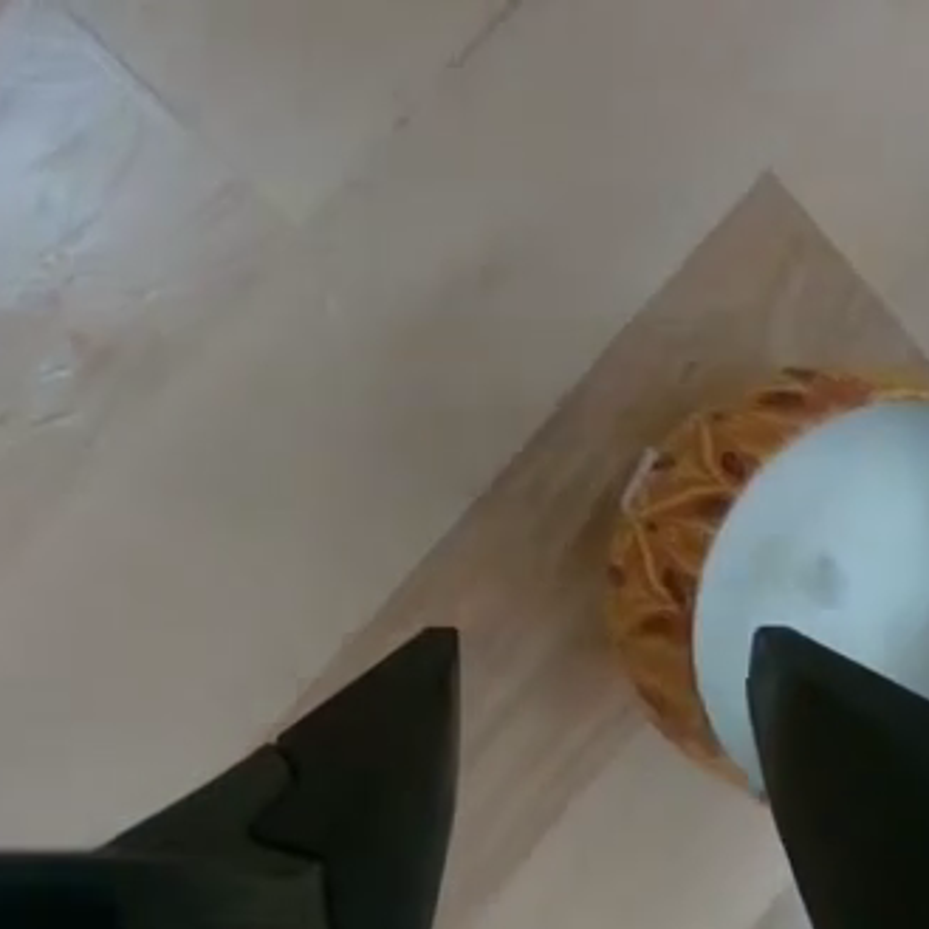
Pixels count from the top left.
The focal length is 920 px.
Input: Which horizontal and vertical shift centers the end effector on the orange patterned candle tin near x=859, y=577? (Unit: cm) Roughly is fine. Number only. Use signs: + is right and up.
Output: 3, 1
